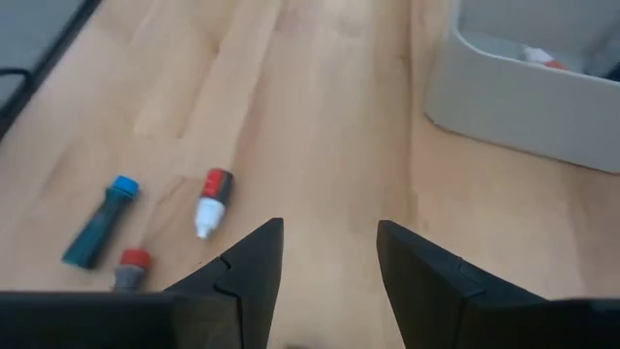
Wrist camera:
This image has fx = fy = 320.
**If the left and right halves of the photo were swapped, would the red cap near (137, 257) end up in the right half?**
yes

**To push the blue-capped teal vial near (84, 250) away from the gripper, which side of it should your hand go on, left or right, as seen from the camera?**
right

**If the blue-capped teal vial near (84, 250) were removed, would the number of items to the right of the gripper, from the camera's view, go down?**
no

